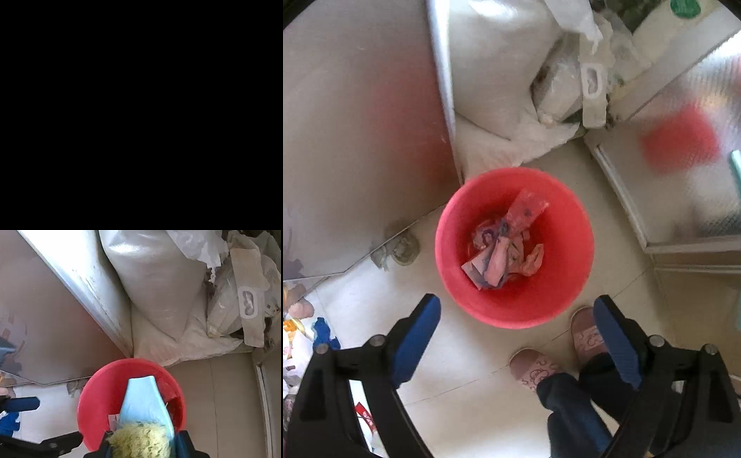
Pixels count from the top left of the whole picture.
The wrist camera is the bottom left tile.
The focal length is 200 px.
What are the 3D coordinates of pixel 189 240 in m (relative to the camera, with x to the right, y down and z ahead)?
(0.069, -0.156, 0.252)

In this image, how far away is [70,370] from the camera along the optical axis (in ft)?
1.84

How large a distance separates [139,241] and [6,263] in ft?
0.59

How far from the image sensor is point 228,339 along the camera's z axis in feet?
1.56

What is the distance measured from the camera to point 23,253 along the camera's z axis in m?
0.17

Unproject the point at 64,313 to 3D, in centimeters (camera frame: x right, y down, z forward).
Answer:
(-12.2, -5.3, 29.8)

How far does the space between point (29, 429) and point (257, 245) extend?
0.94 metres

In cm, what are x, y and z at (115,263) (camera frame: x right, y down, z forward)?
(-4.3, -14.0, 31.2)

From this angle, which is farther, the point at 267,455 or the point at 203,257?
the point at 267,455

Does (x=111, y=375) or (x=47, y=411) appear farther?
(x=47, y=411)

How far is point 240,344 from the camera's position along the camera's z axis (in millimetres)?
473

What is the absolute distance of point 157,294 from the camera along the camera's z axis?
0.38 m

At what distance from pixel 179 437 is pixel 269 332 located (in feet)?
1.35

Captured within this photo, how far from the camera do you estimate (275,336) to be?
1.154 ft

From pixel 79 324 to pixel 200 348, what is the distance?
29.9 centimetres

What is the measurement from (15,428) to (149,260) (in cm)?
83.1

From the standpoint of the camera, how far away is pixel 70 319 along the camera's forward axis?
12.42 inches

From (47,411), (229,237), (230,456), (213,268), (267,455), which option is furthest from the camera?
(47,411)

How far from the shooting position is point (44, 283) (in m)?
0.23

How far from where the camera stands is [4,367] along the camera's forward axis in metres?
0.46

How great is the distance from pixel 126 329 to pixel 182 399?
0.726ft

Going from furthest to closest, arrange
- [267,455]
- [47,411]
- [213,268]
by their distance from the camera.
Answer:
[47,411] → [267,455] → [213,268]

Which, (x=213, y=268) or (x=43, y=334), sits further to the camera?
(x=43, y=334)
